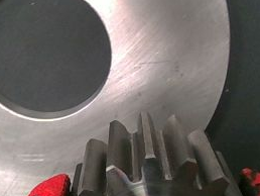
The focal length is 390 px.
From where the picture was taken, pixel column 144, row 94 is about 0.145 metres away.
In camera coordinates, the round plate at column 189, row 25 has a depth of 0.139 metres.
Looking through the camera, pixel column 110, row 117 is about 0.147 metres away.
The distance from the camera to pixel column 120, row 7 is 0.135 metres.
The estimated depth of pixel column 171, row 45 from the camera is 0.140 metres.
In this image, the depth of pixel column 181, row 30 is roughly 0.139 metres.
